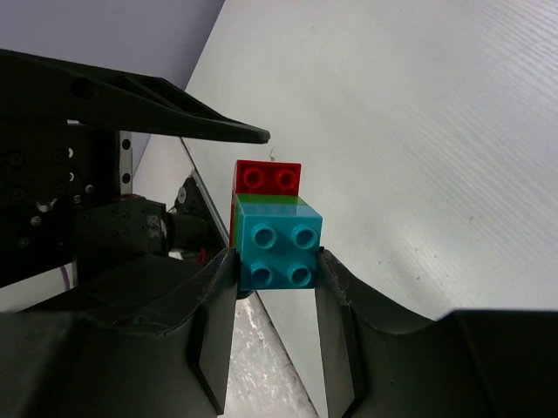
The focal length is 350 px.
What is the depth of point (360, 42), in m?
0.355
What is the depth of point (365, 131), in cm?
34.6
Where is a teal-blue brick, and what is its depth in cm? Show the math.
Position in the image: (277, 239)
Edge pixels: (279, 204), (279, 288)
Size in the image = 288 - 204 = 84 px
Real size ~ 3.4 cm
Depth = focal length * real size / size in the image = 350 * 3.4 / 84 = 14.2 cm
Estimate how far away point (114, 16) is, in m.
0.535
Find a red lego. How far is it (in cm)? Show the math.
Position in the image: (258, 178)
Edge pixels: (235, 176), (299, 179)
Size in the image = sqrt((299 - 235)**2 + (179 - 176)**2) = 64 px
Real size ~ 3.1 cm
Depth = focal length * real size / size in the image = 350 * 3.1 / 64 = 17.0 cm
